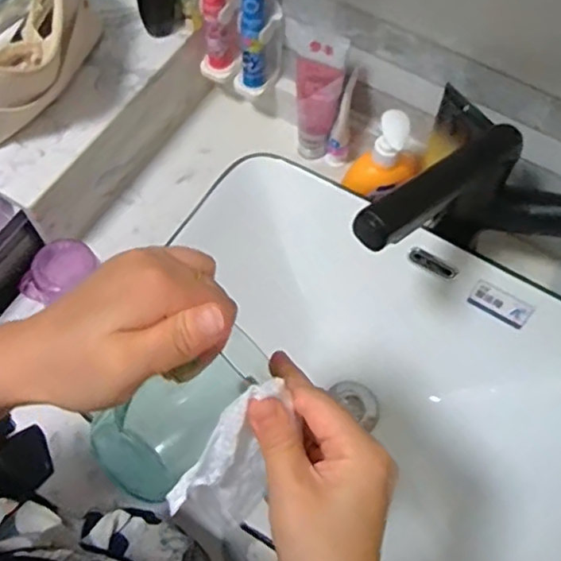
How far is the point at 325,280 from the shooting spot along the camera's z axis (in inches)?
25.39

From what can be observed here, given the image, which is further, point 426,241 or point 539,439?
point 426,241

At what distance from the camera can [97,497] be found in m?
0.54

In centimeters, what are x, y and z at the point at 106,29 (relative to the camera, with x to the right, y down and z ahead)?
(-18.2, -26.2, 64.9)

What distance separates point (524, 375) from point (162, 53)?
48.2cm

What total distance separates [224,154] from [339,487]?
1.646 feet

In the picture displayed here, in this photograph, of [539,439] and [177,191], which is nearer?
[539,439]

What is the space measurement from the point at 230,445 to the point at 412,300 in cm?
38.1

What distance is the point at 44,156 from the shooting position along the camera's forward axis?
0.58 meters

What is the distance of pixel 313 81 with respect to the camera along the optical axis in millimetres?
616

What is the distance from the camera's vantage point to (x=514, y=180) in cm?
60.4

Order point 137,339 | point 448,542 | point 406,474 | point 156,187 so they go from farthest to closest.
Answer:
point 156,187 > point 406,474 > point 448,542 > point 137,339

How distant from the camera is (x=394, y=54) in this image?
1.924 feet

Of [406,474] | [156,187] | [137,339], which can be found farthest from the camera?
[156,187]

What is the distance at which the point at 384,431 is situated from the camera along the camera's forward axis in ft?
2.08

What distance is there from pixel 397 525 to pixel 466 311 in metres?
0.21

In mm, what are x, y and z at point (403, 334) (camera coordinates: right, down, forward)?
(125, 56, 639)

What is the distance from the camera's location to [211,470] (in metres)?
0.30

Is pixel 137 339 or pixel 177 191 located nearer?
pixel 137 339

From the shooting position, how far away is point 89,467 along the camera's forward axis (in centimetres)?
55.1

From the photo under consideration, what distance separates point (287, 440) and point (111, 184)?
0.46 meters

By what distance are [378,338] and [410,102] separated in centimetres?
24.1

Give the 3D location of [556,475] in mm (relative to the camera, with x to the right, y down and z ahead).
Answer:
(236, 167, 536)
